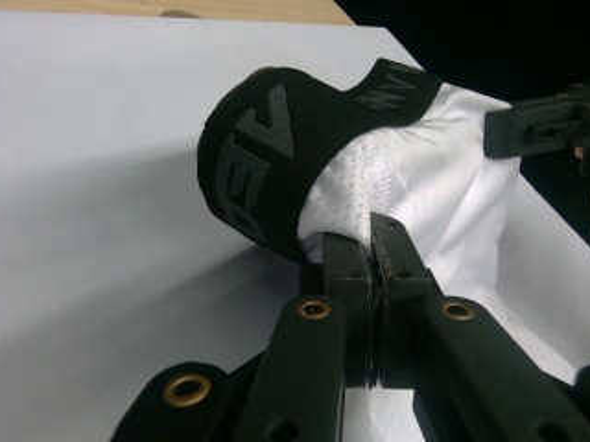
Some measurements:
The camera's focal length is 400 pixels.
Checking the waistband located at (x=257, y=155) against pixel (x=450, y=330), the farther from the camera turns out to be the waistband located at (x=257, y=155).
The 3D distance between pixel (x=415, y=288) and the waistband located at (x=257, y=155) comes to 5.3 centimeters.
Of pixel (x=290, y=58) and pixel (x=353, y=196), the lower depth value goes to pixel (x=353, y=196).
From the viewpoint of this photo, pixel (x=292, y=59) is 31.1 centimeters away.
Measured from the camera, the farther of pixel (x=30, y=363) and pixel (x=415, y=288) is pixel (x=30, y=363).
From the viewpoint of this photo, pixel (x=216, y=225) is 18.3 centimeters away.
